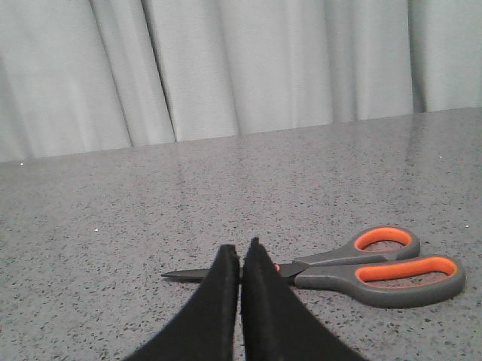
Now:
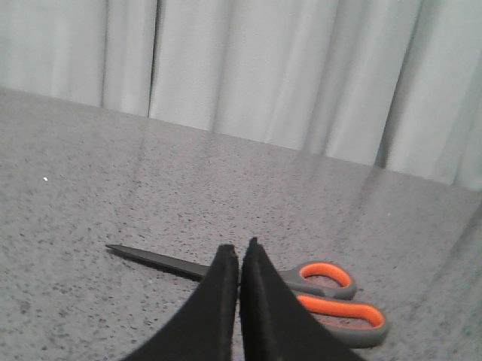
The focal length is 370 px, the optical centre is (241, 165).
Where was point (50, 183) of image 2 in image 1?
[101, 232]
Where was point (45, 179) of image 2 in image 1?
[96, 230]
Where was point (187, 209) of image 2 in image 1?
[231, 217]
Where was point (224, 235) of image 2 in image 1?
[271, 231]
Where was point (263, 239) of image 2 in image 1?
[311, 223]
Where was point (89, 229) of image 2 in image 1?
[144, 264]
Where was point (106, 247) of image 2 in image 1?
[162, 276]
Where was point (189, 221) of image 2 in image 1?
[235, 228]
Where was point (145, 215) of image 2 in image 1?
[192, 235]
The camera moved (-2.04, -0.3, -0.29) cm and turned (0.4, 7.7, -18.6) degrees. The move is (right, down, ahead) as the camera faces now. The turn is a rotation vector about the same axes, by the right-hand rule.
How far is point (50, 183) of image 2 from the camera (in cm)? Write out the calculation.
Same point in image 1: (101, 232)
Lens distortion: small
Without the rotation = (101, 232) rotated by (-0.4, -7.7, 18.6) degrees = (25, 179)
Shift in x = 25 - 50 = -25 px
Pixels from centre = 25 - 241 = -216 px
Depth = (focal length * move right - pixels from centre * move ahead) / shift = (370 * (-2.04) - (-216) * (-0.29)) / (-25) = (-754.8 - 62.64) / (-25) = -817.44 / (-25) = 32.7 cm
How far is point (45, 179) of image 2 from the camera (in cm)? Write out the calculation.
Same point in image 1: (96, 230)
Lens distortion: small
Without the rotation = (96, 230) rotated by (-0.4, -7.7, 18.6) degrees = (21, 176)
Shift in x = 21 - 45 = -24 px
Pixels from centre = 21 - 241 = -220 px
Depth = (focal length * move right - pixels from centre * move ahead) / shift = (370 * (-2.04) - (-220) * (-0.29)) / (-24) = (-754.8 - 63.8) / (-24) = -818.6 / (-24) = 34.1 cm
